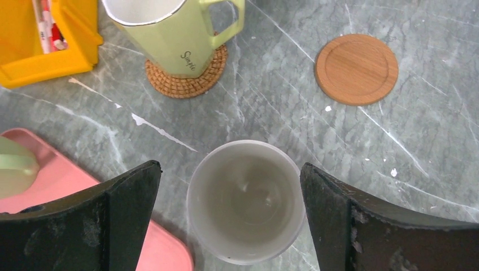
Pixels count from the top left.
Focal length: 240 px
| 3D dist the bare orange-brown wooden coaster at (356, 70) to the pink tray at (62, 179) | 14.6 in |
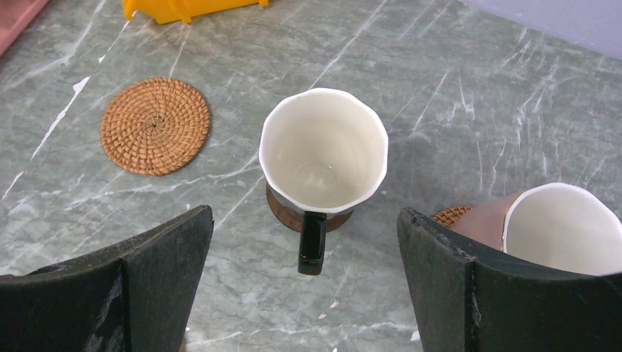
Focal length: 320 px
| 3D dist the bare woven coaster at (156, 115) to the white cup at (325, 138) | 7.1 in |
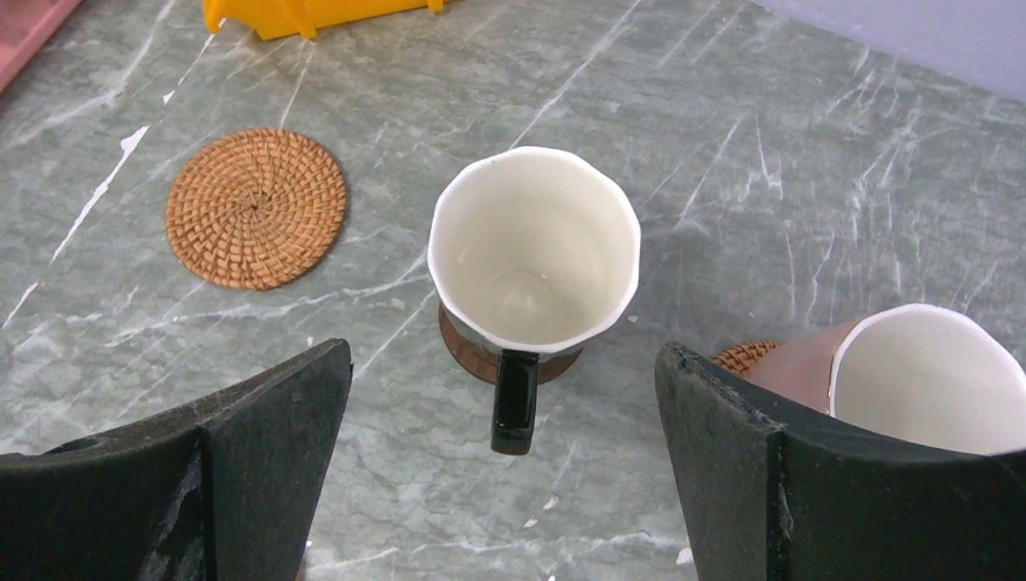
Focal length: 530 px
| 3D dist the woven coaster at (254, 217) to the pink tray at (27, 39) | 7.6 in |
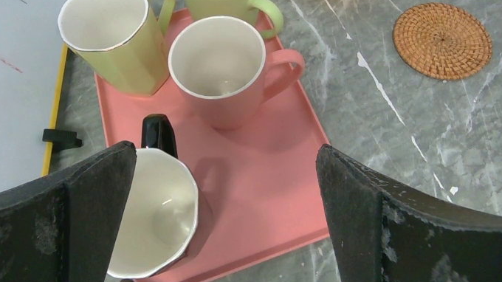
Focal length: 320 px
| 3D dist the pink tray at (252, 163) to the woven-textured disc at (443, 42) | 10.4 in |
